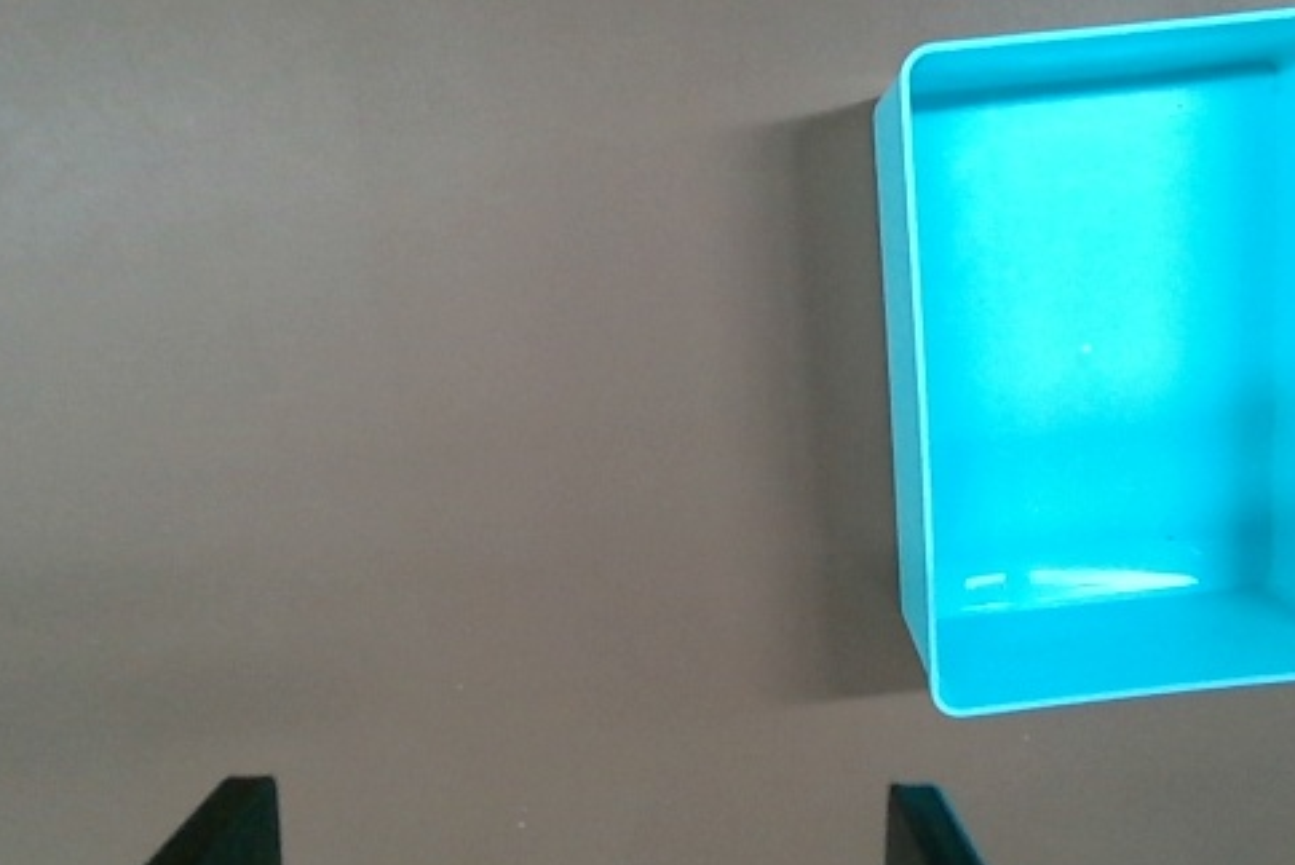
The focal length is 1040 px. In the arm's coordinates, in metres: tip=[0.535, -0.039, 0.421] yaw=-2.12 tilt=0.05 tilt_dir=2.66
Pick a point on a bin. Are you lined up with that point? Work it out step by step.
Bin: pixel (903, 397)
Going straight down, the gripper lands at: (633, 411)
Gap right in the picture ≈ 0.143 m
Gap up in the picture ≈ 0.012 m
Picture right, in the arm's axes = (cos(yaw), sin(yaw)) = (cos(-2.12), sin(-2.12)) = (-0.522, -0.853)
Picture up, in the arm's axes = (-sin(yaw), cos(yaw)) = (0.853, -0.522)
Move = gap right × picture right + gap up × picture up = 0.143 × (-0.522, -0.853) + 0.012 × (0.853, -0.522) = (-0.064, -0.128) m
Target = tip + move = (0.535, -0.039) + (-0.064, -0.128) = (0.471, -0.167) m
Distance to move = √((-0.064)² + (-0.128)²) = 0.143 m
Lined up (within 0.02 m)? 0.143 ≥ 0.02, so no
